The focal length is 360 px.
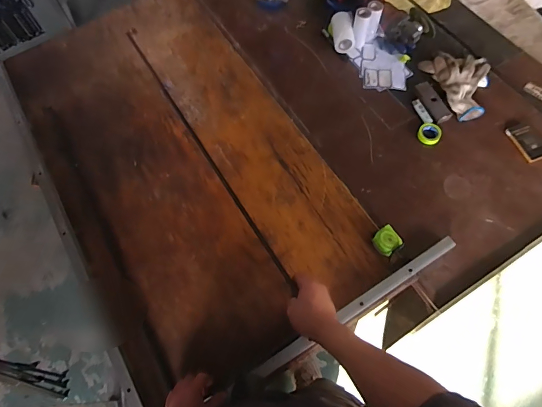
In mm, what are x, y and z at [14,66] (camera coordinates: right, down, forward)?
(-759, -405, 1057)

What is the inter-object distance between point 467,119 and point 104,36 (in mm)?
1056

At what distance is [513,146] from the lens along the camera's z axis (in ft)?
2.928

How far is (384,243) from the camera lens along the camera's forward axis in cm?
76.9

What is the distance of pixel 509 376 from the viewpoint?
133.7cm

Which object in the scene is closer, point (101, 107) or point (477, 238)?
point (477, 238)

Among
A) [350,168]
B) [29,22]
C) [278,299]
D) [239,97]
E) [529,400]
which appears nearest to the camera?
[278,299]

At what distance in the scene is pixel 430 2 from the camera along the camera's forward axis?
43.31 inches

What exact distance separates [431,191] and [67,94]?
98.9 centimetres

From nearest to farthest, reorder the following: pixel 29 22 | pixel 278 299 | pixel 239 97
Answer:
pixel 278 299 → pixel 239 97 → pixel 29 22

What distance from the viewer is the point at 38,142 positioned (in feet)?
3.137

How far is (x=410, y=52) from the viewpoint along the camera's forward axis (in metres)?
1.020

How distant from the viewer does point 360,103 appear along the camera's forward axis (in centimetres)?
96.2

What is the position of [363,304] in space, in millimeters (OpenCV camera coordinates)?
(192, 207, 737)

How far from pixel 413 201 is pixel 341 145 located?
0.728ft

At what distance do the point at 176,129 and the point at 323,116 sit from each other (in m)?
0.394

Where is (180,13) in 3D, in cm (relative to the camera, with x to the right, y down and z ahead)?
(-28.1, -59.0, 111.0)

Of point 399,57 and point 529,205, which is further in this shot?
point 399,57

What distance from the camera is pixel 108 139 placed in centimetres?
93.5

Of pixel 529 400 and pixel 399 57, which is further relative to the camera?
pixel 529 400

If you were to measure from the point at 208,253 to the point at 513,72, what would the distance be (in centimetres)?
95.8

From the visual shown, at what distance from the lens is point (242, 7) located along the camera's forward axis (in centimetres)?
110.2

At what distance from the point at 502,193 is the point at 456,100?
270mm
